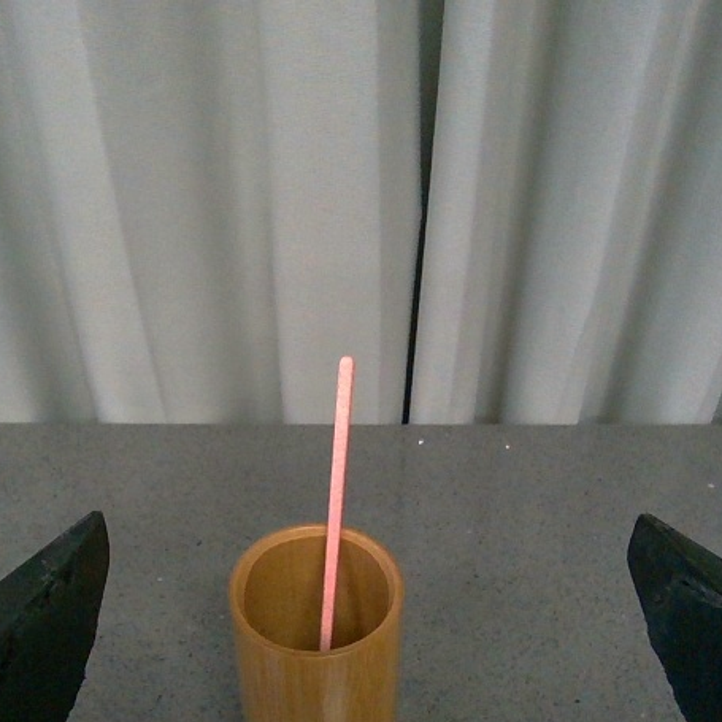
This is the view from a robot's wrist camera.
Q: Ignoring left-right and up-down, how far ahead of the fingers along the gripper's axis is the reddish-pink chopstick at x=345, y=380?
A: around 19.3 cm
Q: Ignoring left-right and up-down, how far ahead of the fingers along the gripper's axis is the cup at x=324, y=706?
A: around 9.0 cm
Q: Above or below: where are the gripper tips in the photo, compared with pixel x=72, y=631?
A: above
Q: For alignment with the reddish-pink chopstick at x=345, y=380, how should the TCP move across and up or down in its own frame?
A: right: 1.0 cm / down: 8.1 cm
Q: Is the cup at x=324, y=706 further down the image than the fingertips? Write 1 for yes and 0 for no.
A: 1
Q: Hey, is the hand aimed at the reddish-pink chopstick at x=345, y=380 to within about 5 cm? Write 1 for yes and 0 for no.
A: 0
